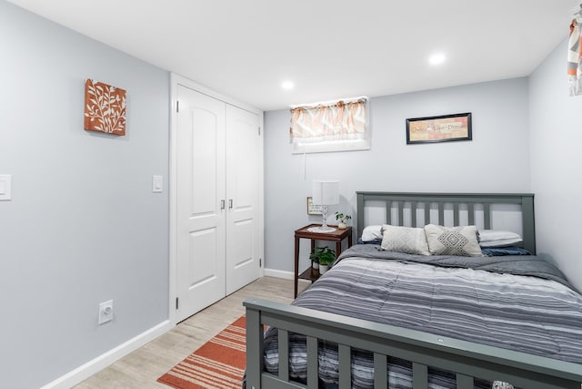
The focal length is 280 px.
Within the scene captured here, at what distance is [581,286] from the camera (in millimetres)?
1821

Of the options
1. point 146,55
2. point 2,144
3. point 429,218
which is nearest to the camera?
point 2,144

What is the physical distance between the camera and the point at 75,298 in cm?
186

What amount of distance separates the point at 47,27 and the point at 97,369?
2238 millimetres

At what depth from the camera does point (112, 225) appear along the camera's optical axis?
6.84 feet

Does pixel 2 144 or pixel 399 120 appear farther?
pixel 399 120

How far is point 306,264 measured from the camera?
12.2 feet

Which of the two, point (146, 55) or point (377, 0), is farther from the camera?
point (146, 55)

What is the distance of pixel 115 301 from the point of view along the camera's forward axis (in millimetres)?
2111

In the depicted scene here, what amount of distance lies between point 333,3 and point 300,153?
2167 mm

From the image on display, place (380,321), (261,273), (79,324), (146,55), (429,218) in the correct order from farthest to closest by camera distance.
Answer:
(261,273) → (429,218) → (146,55) → (79,324) → (380,321)

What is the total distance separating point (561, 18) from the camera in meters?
1.76

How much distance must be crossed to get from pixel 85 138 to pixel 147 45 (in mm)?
805

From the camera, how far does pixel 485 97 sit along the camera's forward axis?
2.83 m

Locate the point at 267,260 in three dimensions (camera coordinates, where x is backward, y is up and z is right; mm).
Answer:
(-3951, -912, -323)

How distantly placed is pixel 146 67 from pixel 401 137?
2.60 m

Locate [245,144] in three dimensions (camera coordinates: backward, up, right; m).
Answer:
(-3.57, 0.63, -0.57)

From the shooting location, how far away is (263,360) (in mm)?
1249

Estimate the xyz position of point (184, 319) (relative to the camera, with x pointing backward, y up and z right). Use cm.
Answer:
(-269, -118, -102)

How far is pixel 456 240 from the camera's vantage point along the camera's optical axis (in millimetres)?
2434

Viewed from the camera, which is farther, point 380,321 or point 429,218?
point 429,218

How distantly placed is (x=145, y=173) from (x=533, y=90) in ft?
11.4

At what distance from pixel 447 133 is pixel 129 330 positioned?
3.44m
